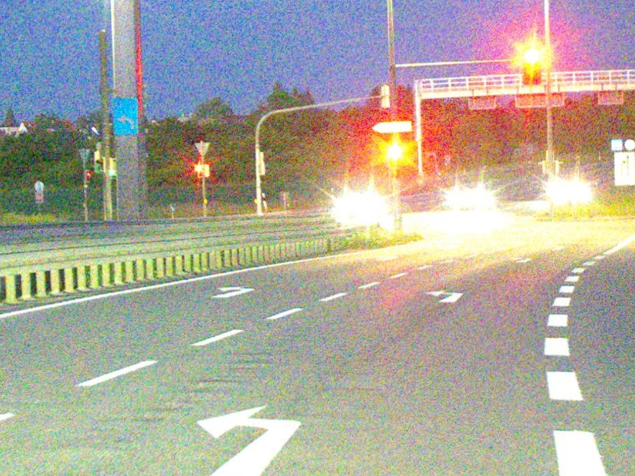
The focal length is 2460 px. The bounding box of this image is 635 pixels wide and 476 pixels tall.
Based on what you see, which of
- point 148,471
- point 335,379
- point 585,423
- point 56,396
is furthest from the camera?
point 335,379

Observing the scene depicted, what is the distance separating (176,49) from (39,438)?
3328 centimetres

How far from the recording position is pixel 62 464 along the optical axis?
1457 centimetres

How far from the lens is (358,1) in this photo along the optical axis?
48.6m

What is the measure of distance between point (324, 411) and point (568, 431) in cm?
198

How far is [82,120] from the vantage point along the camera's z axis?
49.2m

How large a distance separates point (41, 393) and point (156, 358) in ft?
17.5

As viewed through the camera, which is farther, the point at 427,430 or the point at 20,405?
the point at 20,405

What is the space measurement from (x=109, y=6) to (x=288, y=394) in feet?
96.7

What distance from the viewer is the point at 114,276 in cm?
4190

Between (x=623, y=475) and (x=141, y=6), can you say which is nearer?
(x=623, y=475)

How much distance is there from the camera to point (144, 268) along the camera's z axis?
45030 millimetres

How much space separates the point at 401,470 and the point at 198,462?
4.06 feet

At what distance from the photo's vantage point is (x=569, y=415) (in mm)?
19080

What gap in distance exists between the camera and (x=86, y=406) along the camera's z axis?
1889 cm

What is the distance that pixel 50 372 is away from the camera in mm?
22478

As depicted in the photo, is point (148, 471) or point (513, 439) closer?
point (148, 471)

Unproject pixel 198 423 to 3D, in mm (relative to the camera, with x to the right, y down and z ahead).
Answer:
(-843, 1310, 17416)

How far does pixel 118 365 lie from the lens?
23.8 m

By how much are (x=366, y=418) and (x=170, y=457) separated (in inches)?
131

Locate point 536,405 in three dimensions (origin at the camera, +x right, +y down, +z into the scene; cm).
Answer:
(177, 134, 1998)

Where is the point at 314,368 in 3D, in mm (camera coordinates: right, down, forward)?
(-34, 1255, 23825)

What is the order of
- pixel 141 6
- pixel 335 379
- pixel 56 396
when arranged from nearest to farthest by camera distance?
pixel 56 396 < pixel 335 379 < pixel 141 6
